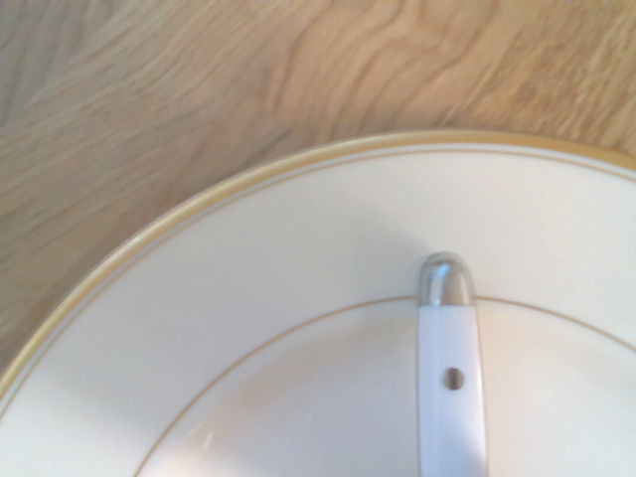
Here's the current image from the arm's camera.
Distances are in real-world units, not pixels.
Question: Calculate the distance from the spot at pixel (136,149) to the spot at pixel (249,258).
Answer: 0.054 m

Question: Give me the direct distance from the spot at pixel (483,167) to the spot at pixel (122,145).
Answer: 0.106 m

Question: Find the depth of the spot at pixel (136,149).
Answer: 0.184 m

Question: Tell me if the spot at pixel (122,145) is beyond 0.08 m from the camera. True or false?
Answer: true

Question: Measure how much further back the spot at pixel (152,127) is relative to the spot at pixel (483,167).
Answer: 0.030 m

